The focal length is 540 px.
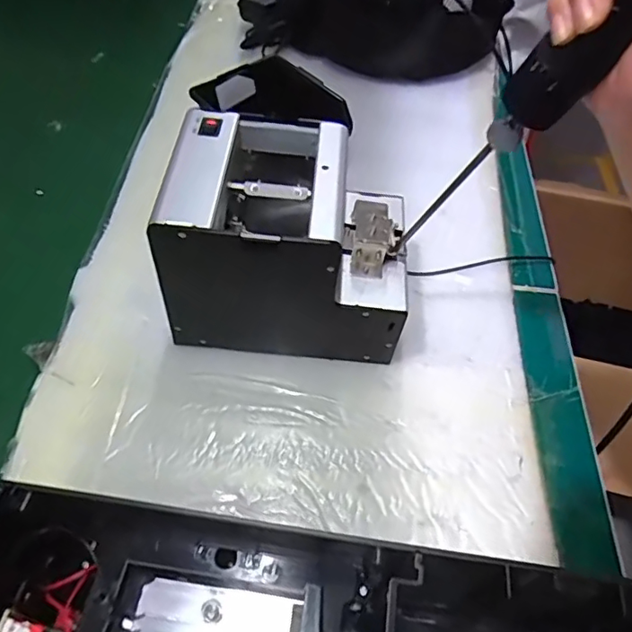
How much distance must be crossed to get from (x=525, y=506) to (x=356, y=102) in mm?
475

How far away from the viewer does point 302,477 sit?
392 mm

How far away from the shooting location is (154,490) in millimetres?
379

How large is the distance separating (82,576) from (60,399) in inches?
6.87

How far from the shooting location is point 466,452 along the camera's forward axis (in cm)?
41.0

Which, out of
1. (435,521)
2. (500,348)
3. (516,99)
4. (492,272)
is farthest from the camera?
(492,272)

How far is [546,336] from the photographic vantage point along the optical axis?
490 millimetres

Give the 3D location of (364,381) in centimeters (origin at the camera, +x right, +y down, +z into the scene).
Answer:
(4.0, 5.3, 44.3)

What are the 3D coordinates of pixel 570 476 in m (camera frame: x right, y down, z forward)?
(0.194, 0.122, 0.414)

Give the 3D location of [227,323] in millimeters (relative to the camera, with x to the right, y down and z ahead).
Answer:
(-70, 6, 426)

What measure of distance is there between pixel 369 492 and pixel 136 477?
0.17 meters

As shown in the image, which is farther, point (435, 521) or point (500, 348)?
point (500, 348)

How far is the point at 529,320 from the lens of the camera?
0.50m

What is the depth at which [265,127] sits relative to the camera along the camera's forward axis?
0.41m

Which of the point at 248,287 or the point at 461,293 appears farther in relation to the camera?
the point at 461,293

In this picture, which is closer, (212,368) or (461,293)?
(212,368)

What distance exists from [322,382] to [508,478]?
157 mm

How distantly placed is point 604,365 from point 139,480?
739 millimetres

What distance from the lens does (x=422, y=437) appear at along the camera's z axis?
41.6 centimetres

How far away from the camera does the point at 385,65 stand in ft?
2.25

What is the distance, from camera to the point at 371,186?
2.105 ft

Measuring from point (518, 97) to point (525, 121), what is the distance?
0.01 meters

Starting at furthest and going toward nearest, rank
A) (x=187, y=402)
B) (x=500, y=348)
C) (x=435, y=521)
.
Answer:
(x=500, y=348), (x=187, y=402), (x=435, y=521)
